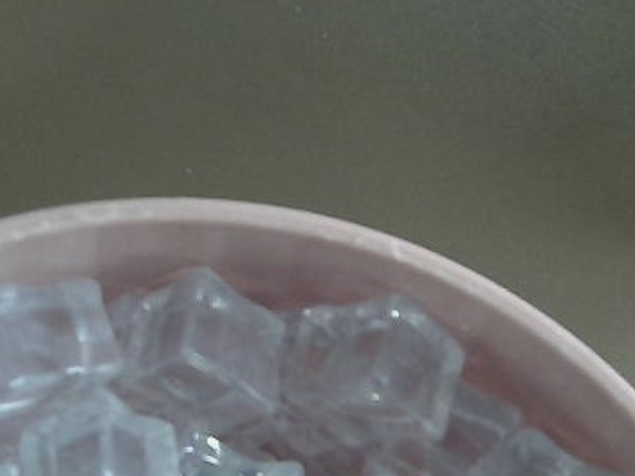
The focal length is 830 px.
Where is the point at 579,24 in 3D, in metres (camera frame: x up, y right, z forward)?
(0.059, 0.072, 0.233)

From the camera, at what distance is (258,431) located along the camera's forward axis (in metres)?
0.16

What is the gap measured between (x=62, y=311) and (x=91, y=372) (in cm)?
1.3

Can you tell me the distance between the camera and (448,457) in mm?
159

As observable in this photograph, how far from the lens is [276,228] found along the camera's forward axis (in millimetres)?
136

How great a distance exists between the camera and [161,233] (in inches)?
5.42

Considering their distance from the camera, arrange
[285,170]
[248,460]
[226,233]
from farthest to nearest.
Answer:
[285,170], [248,460], [226,233]

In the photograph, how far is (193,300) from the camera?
0.15m

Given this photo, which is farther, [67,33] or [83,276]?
[67,33]

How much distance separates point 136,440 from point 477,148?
0.408 feet

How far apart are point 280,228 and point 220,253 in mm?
13

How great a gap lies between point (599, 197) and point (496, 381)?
0.305ft

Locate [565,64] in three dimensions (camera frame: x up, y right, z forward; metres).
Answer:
(0.048, 0.068, 0.232)

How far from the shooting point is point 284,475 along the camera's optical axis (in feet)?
0.53

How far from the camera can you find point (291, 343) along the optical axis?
155 mm

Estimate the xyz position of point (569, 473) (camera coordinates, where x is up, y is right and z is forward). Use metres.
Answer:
(-0.045, 0.048, 0.155)

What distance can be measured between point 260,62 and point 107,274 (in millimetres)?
100

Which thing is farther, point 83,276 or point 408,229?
point 408,229

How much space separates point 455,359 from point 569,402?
2.5 centimetres

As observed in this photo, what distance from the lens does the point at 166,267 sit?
5.78 inches

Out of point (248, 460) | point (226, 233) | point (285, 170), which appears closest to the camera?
point (226, 233)

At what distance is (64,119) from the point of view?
0.23m
